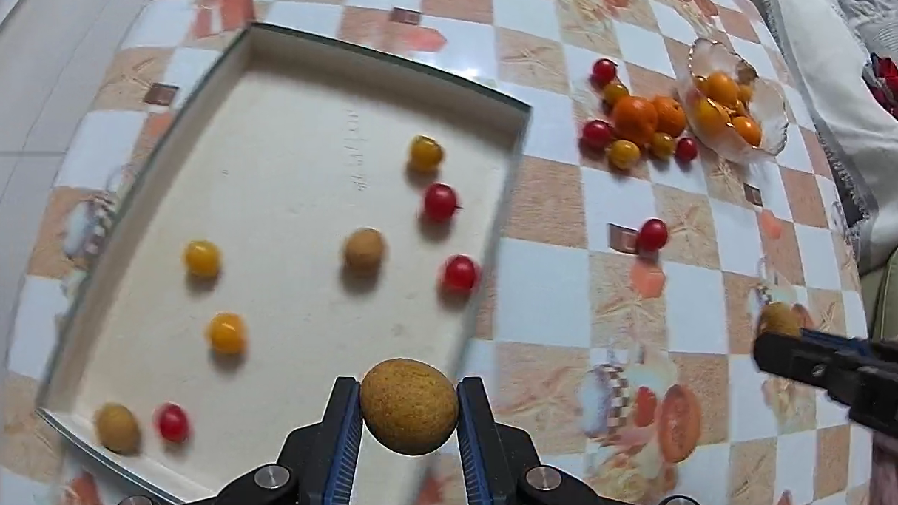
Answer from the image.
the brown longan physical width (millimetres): 24
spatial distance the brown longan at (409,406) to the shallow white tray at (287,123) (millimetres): 239
